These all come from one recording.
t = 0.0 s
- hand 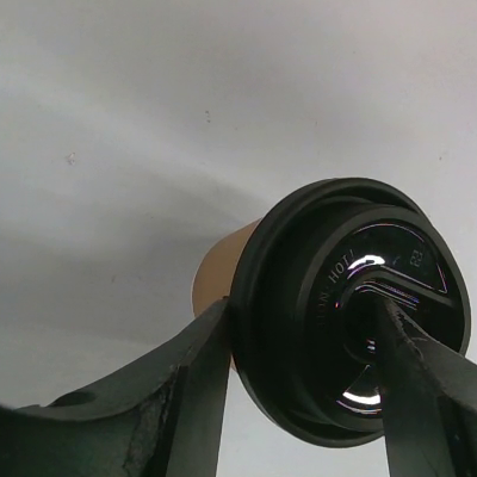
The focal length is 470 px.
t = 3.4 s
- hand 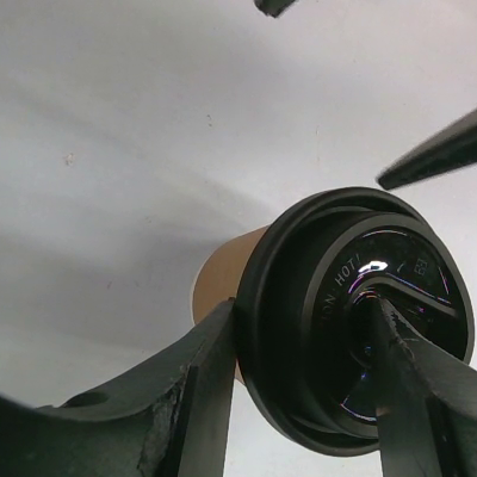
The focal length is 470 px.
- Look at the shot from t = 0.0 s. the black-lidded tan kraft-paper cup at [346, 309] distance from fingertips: 2.0 cm
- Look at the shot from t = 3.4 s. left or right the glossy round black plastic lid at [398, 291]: Right
